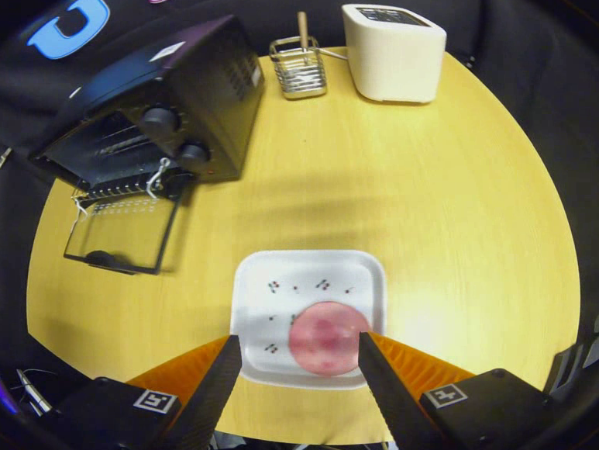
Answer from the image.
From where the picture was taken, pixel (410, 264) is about 9.6 in away.
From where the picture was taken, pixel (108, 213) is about 14.6 in away.
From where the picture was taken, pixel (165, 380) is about 3.2 in away.
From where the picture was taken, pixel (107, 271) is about 12.9 in away.
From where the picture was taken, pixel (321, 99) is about 14.6 in away.
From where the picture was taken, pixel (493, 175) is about 10.2 in away.
